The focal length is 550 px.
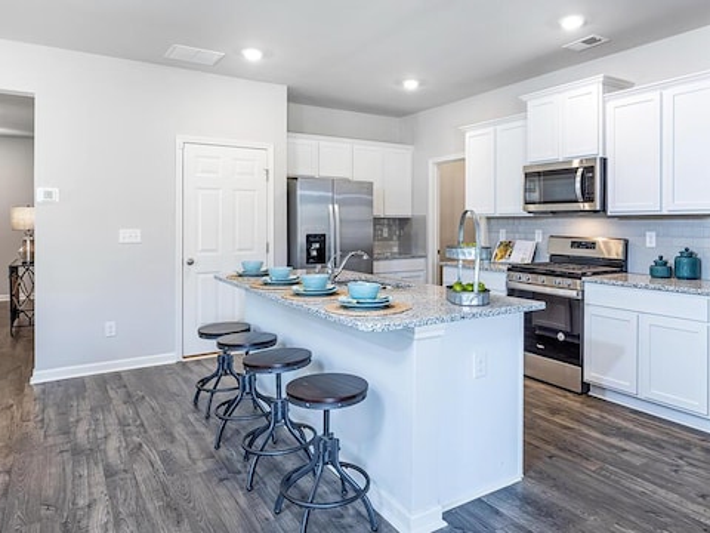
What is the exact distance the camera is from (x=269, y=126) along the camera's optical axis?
5499 millimetres

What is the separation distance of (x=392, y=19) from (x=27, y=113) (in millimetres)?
5563

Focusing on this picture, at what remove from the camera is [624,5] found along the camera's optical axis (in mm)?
3299

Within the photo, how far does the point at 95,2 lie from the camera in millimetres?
3602

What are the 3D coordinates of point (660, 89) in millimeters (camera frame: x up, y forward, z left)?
(1187, 3532, -2048)

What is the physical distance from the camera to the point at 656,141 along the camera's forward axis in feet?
11.7

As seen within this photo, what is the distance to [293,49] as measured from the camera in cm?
440

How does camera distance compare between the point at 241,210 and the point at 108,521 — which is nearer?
the point at 108,521

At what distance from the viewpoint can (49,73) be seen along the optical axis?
4607 mm

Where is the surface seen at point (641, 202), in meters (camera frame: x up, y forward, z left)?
(0.45, 3.71, -2.01)

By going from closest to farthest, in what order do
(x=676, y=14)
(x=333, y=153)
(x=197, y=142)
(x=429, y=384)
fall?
(x=429, y=384)
(x=676, y=14)
(x=197, y=142)
(x=333, y=153)

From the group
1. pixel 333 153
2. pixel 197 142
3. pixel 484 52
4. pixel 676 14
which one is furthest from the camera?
pixel 333 153

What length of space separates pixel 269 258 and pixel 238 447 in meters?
2.65

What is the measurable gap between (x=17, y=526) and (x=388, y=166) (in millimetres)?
5123

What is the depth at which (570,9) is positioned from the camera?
3409mm

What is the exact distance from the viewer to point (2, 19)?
399 centimetres

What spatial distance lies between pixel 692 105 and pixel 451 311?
2.39 metres

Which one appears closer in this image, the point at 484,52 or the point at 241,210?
the point at 484,52

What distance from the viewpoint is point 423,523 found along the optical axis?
2251mm

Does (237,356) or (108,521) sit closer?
(108,521)

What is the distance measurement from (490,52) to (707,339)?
8.75 feet

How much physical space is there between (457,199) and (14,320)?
5.61 metres

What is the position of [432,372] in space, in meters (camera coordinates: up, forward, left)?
(-0.44, 2.27, -0.32)
